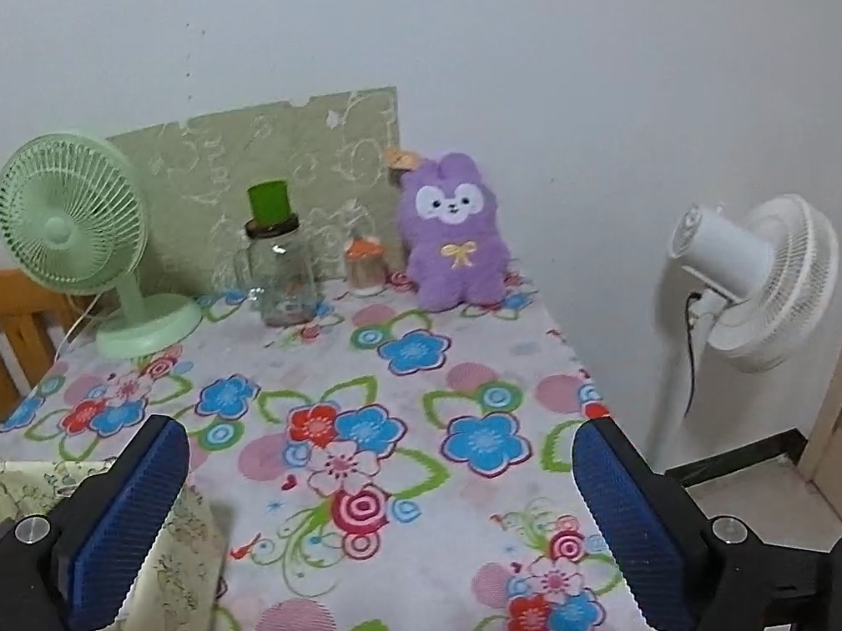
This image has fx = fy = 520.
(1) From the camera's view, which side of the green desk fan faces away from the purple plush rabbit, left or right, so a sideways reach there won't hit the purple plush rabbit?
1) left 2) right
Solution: 1
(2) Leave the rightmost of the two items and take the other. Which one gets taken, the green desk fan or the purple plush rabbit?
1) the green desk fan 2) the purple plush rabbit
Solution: 1
